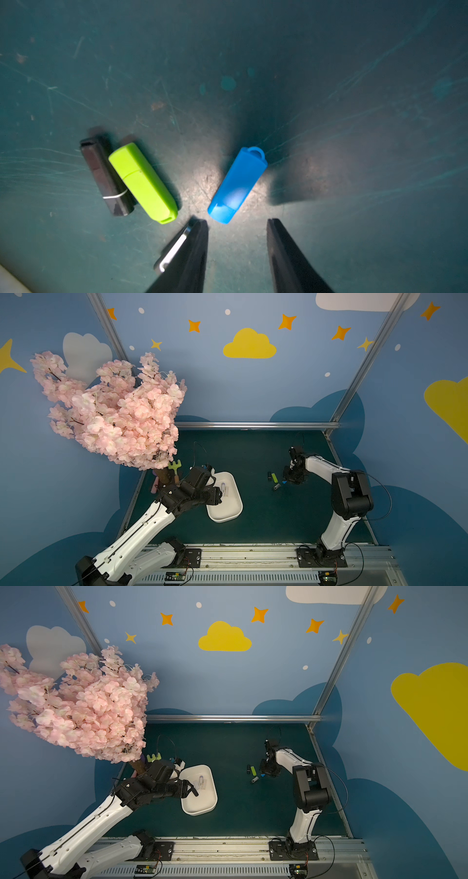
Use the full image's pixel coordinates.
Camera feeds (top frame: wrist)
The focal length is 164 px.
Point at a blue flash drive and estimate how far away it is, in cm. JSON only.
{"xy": [237, 185], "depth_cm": 10.0}
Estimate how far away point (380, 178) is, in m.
0.093
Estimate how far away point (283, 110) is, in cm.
9.1
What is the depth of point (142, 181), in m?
0.111
